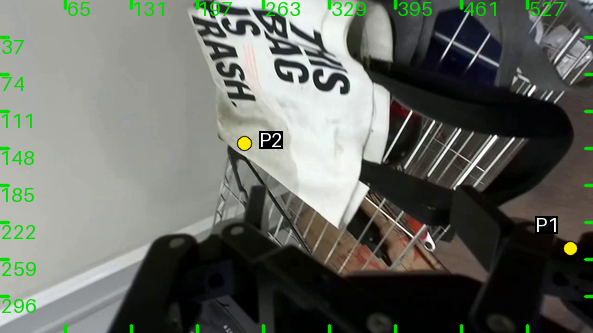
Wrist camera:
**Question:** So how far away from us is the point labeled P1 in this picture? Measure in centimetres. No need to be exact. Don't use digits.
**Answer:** Eleven centimetres.

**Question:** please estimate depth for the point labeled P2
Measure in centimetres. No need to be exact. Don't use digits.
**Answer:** Sixty-one centimetres.

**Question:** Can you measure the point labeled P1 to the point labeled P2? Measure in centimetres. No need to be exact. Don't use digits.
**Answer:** Fifty-four centimetres.

